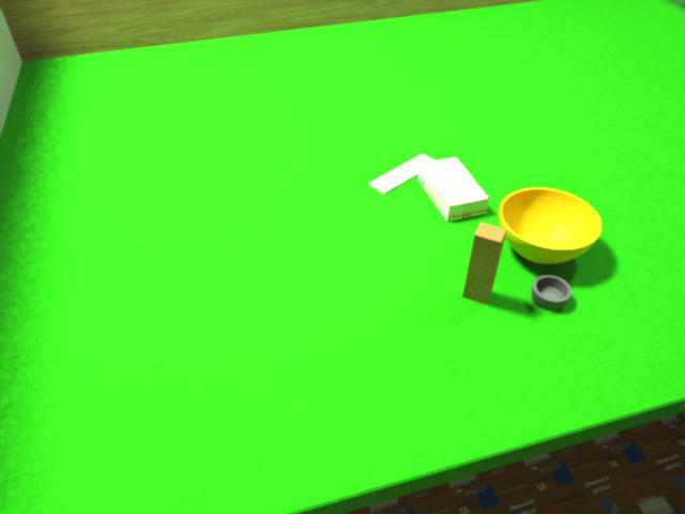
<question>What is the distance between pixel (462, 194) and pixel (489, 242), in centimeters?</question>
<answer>17.9</answer>
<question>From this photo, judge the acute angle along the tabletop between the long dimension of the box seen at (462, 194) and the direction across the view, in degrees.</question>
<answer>73</answer>
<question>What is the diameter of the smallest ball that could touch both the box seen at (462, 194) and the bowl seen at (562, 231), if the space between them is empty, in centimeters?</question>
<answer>3.4</answer>
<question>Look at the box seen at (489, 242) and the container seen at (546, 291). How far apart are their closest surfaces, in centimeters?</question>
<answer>4.2</answer>
